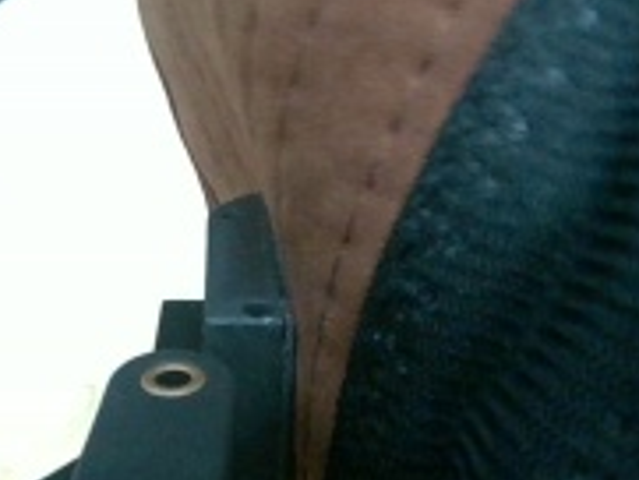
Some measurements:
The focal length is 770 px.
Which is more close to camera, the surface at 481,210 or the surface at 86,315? the surface at 481,210
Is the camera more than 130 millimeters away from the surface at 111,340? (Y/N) Y
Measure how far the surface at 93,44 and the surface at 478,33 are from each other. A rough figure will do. 370 millimeters
